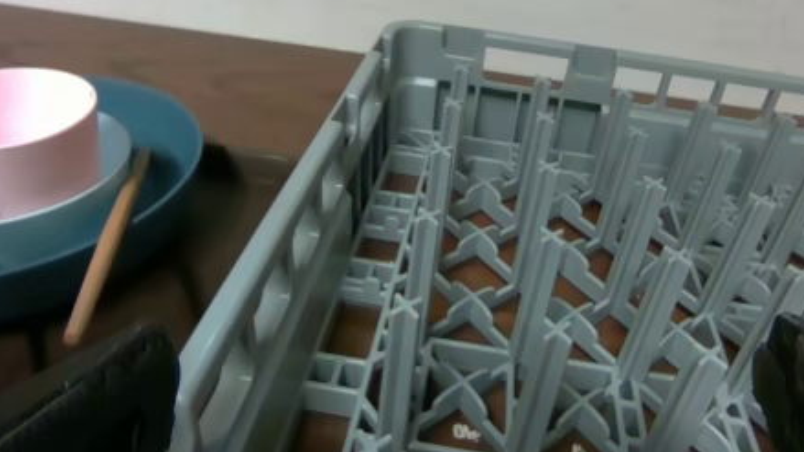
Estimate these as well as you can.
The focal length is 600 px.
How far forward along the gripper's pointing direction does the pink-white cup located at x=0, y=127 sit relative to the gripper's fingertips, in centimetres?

The pink-white cup located at x=0, y=127: 20 centimetres.

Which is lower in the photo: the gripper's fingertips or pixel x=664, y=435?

In the photo, pixel x=664, y=435 appears lower than the gripper's fingertips.

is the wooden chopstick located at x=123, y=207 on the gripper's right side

no

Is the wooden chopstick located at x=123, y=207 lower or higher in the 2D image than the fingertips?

The wooden chopstick located at x=123, y=207 is higher in the 2D image.

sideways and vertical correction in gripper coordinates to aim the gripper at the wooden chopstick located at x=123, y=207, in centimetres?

Move 16 centimetres to the left and 7 centimetres down.

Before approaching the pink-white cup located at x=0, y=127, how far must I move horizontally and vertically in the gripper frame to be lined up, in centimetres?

To line the gripper up with the pink-white cup located at x=0, y=127 in its own frame, it should move 23 centimetres to the left and 4 centimetres down.

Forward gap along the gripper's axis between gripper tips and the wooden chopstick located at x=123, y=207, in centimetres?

17 centimetres in the pointing direction.

